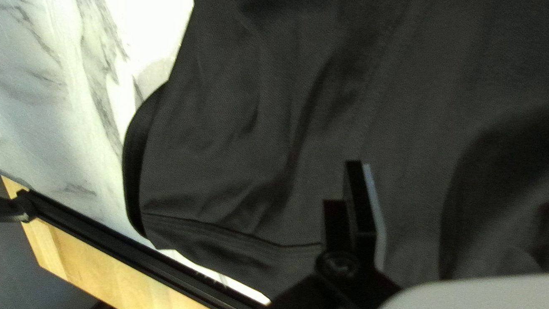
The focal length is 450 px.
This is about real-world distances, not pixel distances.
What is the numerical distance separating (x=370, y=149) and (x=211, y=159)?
9.1cm

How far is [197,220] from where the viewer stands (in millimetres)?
270

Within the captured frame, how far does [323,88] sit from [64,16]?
0.600ft

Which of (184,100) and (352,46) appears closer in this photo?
(352,46)

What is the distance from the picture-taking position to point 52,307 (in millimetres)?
667

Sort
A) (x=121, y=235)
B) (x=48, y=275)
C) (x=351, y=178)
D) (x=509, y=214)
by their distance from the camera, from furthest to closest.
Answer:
(x=48, y=275), (x=121, y=235), (x=509, y=214), (x=351, y=178)

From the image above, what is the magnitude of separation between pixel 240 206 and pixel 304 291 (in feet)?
0.522

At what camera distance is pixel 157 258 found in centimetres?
39.5

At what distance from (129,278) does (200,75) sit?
31.1 cm

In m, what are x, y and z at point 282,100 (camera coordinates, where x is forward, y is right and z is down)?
(0.215, 0.004, -0.025)

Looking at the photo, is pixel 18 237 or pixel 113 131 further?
pixel 18 237

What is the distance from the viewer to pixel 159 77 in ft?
0.913

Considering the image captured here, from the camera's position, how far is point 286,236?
22.8 centimetres

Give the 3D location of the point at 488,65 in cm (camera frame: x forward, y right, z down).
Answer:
(16.7, 8.1, -3.4)

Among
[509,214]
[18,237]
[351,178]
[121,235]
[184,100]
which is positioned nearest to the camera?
[351,178]

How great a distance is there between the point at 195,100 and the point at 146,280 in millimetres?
275

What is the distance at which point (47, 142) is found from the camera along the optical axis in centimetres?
38.1

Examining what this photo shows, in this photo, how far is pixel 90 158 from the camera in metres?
0.364

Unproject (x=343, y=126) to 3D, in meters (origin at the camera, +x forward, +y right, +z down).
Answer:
(0.203, 0.031, -0.013)

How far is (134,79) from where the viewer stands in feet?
0.951

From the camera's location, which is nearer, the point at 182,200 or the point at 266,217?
the point at 266,217

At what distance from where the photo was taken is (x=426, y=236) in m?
0.202

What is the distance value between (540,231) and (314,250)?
102mm
